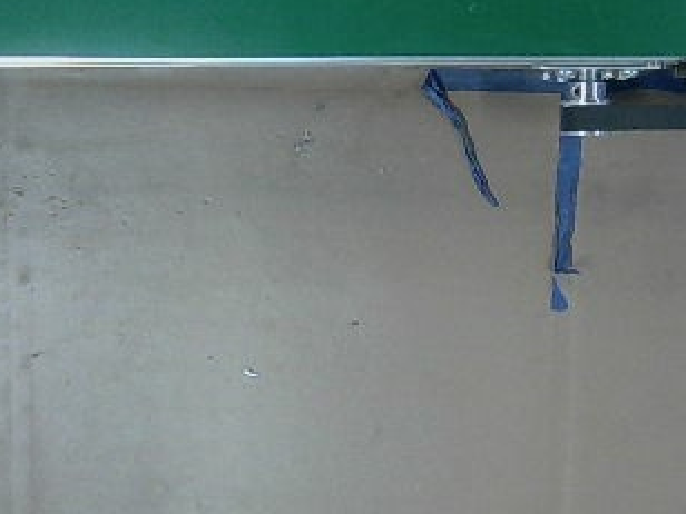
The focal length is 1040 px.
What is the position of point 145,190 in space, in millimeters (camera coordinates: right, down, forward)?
(-88, -30, 473)

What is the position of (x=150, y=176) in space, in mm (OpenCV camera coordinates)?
(-86, -36, 472)

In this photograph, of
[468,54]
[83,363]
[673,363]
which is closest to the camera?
[468,54]

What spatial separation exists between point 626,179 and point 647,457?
126 millimetres

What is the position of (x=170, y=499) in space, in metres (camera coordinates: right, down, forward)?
(-0.079, 0.112, 0.486)

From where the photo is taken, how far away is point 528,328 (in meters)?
0.46

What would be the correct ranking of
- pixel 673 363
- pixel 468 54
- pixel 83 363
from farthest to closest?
pixel 83 363, pixel 673 363, pixel 468 54

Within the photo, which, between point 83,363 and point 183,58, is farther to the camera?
point 83,363

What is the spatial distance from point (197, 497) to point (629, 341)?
0.690ft

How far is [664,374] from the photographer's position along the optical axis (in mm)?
455

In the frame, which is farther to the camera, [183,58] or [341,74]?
[341,74]

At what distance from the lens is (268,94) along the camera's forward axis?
46.3cm

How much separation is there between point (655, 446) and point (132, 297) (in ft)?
0.81

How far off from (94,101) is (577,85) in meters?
0.21

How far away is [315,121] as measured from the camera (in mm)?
461

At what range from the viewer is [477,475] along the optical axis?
46.9cm

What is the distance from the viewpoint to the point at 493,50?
38.0 centimetres

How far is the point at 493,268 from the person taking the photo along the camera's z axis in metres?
0.46

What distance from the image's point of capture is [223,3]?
15.38 inches

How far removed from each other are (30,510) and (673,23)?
1.170ft

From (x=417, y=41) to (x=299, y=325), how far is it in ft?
0.49

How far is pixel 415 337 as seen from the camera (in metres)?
0.47

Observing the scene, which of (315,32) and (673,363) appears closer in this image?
(315,32)
